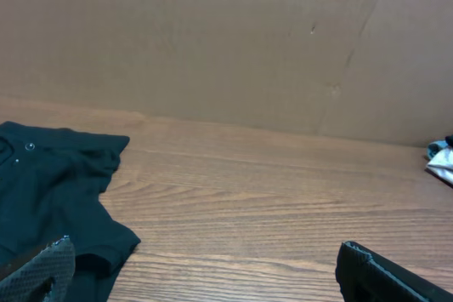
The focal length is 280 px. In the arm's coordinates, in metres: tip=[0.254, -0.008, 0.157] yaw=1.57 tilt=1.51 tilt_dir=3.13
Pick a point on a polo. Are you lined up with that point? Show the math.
Polo: pixel (11, 187)
Where the gripper would land if lowered vertically: below the picture
Gap right in the picture ≈ -0.205 m
Gap up in the picture ≈ 0.192 m
Picture right, in the arm's axes = (cos(yaw), sin(yaw)) = (cos(1.57), sin(1.57)) = (0.001, 1.000)
Picture up, in the arm's axes = (-sin(yaw), cos(yaw)) = (-1.000, 0.001)
Move = gap right × picture right + gap up × picture up = -0.205 × (0.001, 1.000) + 0.192 × (-1.000, 0.001) = (-0.192, -0.205) m
Goal = tip + move = (0.254, -0.008) + (-0.192, -0.205) = (0.062, -0.213) m
Length of the move = √((-0.192)² + (-0.205)²) = 0.281 m
Lined up (within 0.02 m)? 0.281 ≥ 0.02, so no
